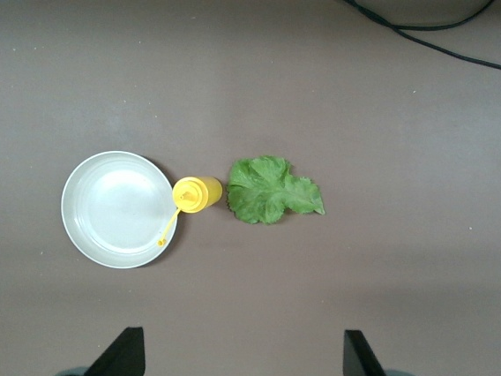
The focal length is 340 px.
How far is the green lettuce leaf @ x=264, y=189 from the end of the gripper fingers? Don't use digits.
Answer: Forty-one centimetres.
